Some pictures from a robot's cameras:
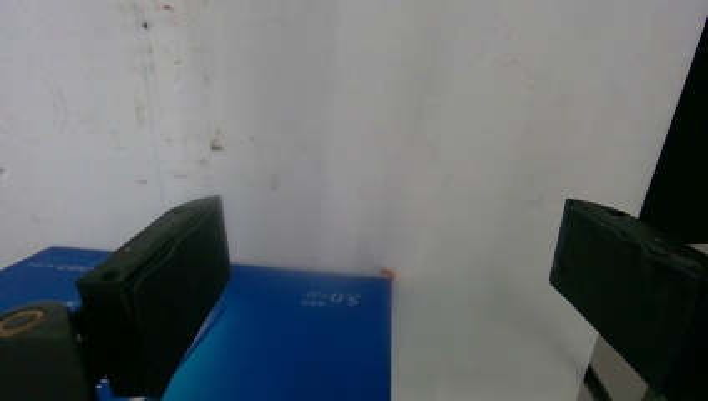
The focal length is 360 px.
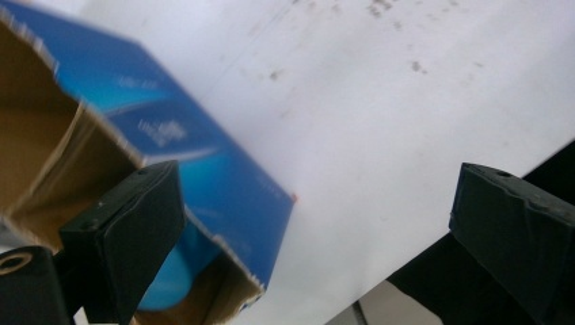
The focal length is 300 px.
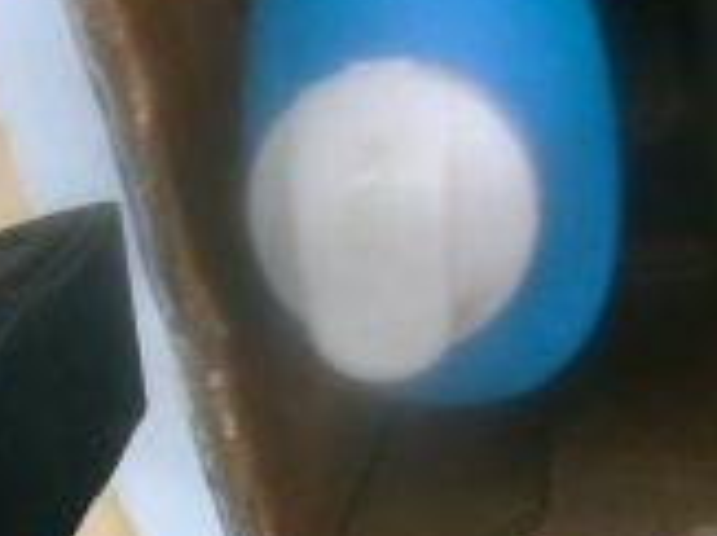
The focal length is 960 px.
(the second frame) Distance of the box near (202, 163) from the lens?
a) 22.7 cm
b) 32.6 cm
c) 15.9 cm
a) 22.7 cm
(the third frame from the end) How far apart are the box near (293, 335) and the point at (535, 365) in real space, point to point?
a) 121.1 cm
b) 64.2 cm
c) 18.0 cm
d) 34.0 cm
c) 18.0 cm
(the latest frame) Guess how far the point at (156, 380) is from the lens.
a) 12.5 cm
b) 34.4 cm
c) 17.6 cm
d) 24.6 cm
b) 34.4 cm
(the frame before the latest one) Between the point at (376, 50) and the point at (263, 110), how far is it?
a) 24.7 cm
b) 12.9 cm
b) 12.9 cm
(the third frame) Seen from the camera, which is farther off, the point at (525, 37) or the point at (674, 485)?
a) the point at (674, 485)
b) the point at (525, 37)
a) the point at (674, 485)
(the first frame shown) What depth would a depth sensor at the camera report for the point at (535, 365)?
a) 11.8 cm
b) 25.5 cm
b) 25.5 cm
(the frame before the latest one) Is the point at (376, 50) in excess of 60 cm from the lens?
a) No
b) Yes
a) No
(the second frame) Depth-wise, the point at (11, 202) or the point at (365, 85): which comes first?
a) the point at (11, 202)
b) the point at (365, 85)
a) the point at (11, 202)
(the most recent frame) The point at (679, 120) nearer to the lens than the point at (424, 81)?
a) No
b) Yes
a) No
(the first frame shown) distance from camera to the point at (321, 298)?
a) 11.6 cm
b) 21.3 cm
b) 21.3 cm
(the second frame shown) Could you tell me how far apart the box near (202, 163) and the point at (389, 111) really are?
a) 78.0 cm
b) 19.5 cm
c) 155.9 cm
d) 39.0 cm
b) 19.5 cm
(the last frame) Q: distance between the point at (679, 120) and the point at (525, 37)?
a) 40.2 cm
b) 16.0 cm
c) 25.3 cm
b) 16.0 cm
